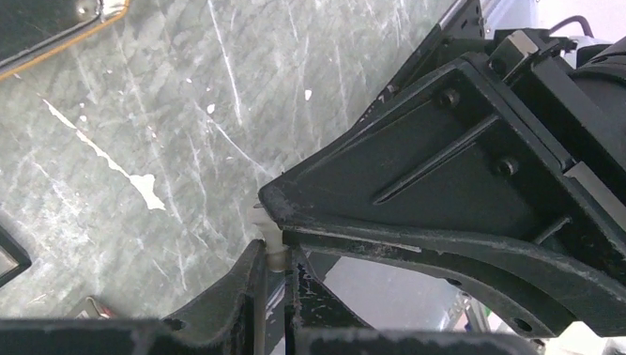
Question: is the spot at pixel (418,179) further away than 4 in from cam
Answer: Yes.

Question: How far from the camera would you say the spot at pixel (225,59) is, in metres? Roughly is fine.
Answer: 0.33 m.

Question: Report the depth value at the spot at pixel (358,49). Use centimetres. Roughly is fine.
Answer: 43 cm.

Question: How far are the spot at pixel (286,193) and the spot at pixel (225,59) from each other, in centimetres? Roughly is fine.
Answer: 23 cm.

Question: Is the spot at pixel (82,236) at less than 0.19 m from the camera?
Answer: No.

